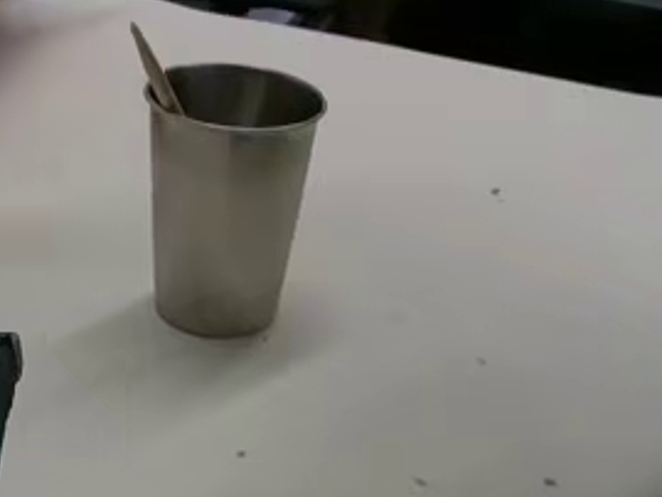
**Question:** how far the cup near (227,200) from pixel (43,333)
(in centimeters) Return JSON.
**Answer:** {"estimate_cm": 8.1}

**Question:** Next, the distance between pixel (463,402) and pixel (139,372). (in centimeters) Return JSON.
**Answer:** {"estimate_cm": 11.1}

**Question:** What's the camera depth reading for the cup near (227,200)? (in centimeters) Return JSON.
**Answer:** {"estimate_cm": 32.7}

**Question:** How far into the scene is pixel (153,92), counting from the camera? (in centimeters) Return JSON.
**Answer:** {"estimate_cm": 33.3}

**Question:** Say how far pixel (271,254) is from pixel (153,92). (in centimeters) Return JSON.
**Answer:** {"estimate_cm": 6.9}

